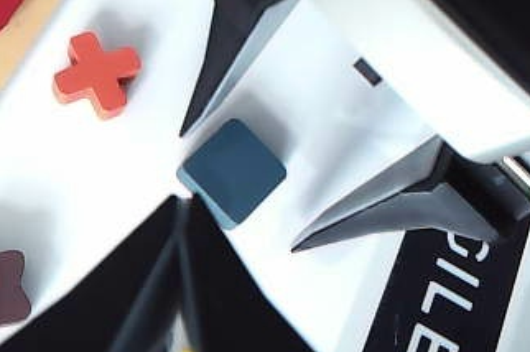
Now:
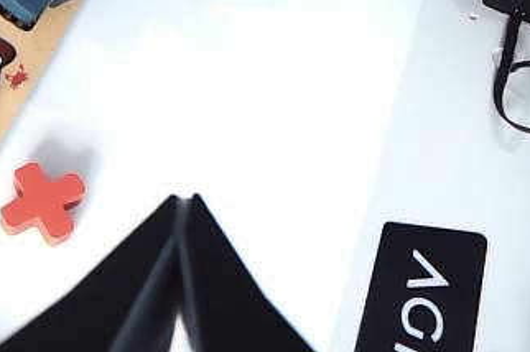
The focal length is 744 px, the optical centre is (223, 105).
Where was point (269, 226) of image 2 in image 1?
[325, 125]
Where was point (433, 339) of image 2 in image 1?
[477, 259]
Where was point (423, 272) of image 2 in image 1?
hidden
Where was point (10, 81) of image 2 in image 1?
out of view
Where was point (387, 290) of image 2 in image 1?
hidden
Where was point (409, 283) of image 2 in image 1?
hidden
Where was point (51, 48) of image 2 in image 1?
out of view
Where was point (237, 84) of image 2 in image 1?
out of view
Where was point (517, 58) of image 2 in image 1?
out of view
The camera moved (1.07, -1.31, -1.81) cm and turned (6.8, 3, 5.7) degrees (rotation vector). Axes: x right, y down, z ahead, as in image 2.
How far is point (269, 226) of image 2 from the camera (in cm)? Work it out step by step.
Same point in image 1: (325, 125)
Lens distortion: small
Corrected for the turn = (325, 125) rotated by (-6.8, -3, -5.7) degrees = (292, 205)
Shift in x = 292 − 269 = 23 px
Pixels from centre = 292 − 223 = 69 px
Depth = (focal length × move right − pixels from centre × move ahead) ÷ shift = (744 × 1.07 − 69 × (-1.81)) ÷ 23 = (796.08 − (-124.89)) ÷ 23 = 920.97 ÷ 23 = 40.0 cm
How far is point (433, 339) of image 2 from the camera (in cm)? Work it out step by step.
Same point in image 1: (477, 259)
Lens distortion: small
Corrected for the turn = (477, 259) rotated by (-6.8, -3, -5.7) degrees = (460, 325)
Shift in x = 460 − 433 = 27 px
Pixels from centre = 460 − 223 = 237 px
Depth = (focal length × move right − pixels from centre × move ahead) ÷ shift = (744 × 1.07 − 237 × (-1.81)) ÷ 27 = (796.08 − (-428.97)) ÷ 27 = 1225.05 ÷ 27 = 45.4 cm
